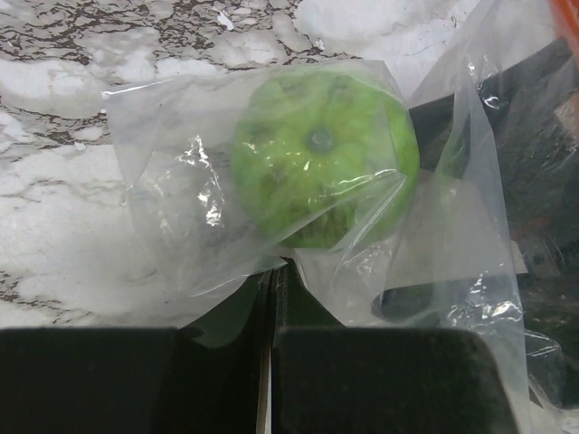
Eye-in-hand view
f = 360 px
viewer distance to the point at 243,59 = 17.5 cm
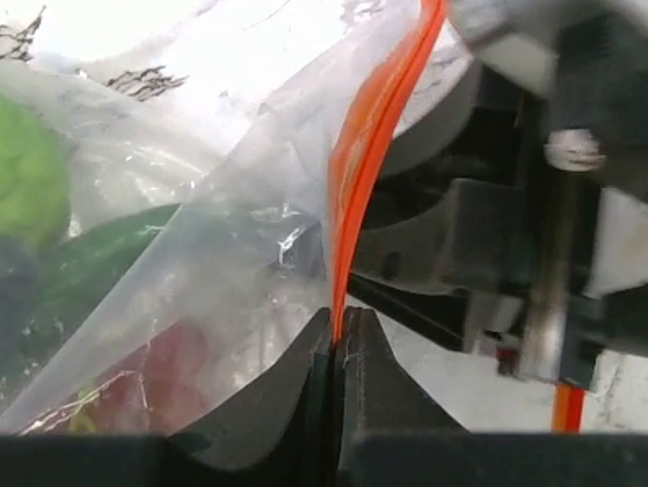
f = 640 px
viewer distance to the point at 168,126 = 25.2 cm
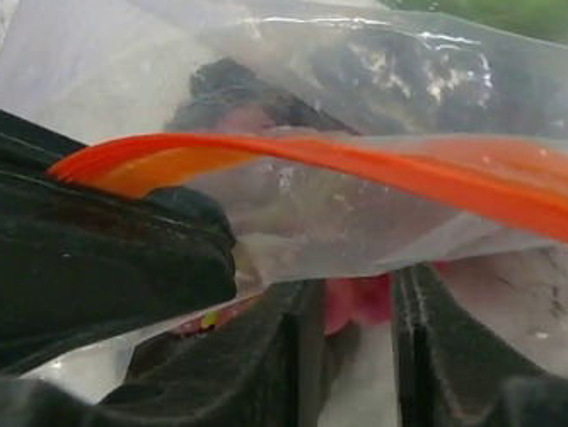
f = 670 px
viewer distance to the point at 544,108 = 17.7 cm
